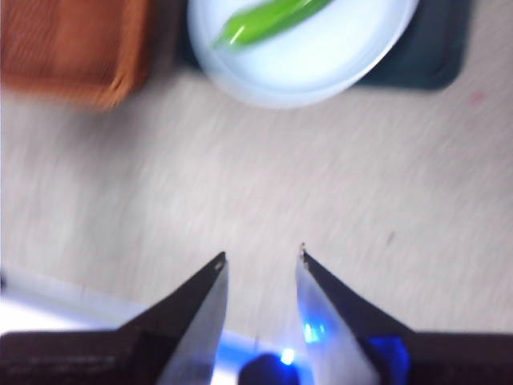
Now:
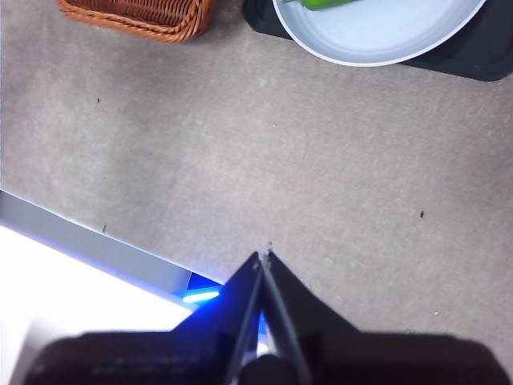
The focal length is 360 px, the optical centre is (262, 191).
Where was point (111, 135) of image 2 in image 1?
[72, 200]
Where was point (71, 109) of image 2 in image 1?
[29, 178]
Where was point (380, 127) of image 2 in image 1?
[334, 154]
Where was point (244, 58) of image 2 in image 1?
[188, 102]
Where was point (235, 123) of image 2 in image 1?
[191, 170]
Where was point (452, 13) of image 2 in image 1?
[385, 27]
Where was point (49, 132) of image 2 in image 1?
[12, 205]
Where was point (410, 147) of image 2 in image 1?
[368, 170]
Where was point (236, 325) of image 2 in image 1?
on the gripper
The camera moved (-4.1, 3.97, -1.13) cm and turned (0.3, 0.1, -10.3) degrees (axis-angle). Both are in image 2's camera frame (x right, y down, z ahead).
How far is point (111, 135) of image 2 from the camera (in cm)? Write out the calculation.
In image 1: (72, 200)
Lens distortion: small
With the camera's turn undone = (72, 200) rotated by (-0.3, -0.1, 10.3) degrees = (73, 168)
Disparity in x = 73 - 111 = -38 px
Pixels from centre = 73 - 262 = -189 px
Depth = (focal length * move right - pixels from centre * move ahead) / disparity = (360 * (-4.1) - (-189) * (-1.13)) / (-38) = (-1476 - 213.57) / (-38) = -1689.57 / (-38) = 44.5 cm
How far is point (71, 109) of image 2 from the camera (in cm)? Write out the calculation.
In image 1: (29, 178)
Lens distortion: small
With the camera's turn undone = (29, 178) rotated by (-0.3, -0.1, 10.3) degrees = (34, 138)
Disparity in x = 34 - 71 = -37 px
Pixels from centre = 34 - 262 = -228 px
Depth = (focal length * move right - pixels from centre * move ahead) / disparity = (360 * (-4.1) - (-228) * (-1.13)) / (-37) = (-1476 - 257.64) / (-37) = -1733.64 / (-37) = 46.9 cm
